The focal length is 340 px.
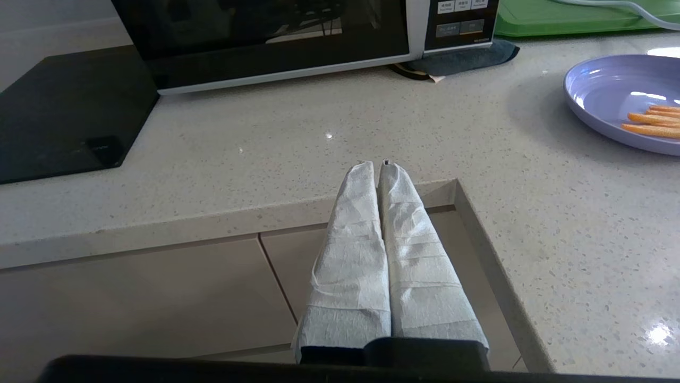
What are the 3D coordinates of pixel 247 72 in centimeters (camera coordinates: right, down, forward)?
(-13.3, -17.2, 48.6)

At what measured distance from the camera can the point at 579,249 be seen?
28.0 cm

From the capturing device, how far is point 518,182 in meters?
0.34

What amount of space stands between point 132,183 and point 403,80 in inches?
15.31

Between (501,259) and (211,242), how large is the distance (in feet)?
0.96

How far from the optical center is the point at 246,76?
49.1 cm

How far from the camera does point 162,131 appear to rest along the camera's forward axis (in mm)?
475

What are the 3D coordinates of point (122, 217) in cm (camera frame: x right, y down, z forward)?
(-23.1, 2.5, 36.1)

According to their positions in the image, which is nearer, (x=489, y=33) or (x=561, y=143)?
(x=561, y=143)

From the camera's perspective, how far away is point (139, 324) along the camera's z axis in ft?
1.59

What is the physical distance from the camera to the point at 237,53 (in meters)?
0.47

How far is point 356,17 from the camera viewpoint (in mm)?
452

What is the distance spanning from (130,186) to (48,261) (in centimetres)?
11.1

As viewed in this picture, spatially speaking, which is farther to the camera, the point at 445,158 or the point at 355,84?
the point at 355,84

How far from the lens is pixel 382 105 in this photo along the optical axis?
1.529ft

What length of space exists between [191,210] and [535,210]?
33.9 centimetres

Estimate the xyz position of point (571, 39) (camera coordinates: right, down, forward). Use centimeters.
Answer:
(37.6, -25.0, 55.2)

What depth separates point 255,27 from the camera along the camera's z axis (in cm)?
44.8

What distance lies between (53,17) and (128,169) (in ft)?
1.95

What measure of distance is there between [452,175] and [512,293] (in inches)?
5.37
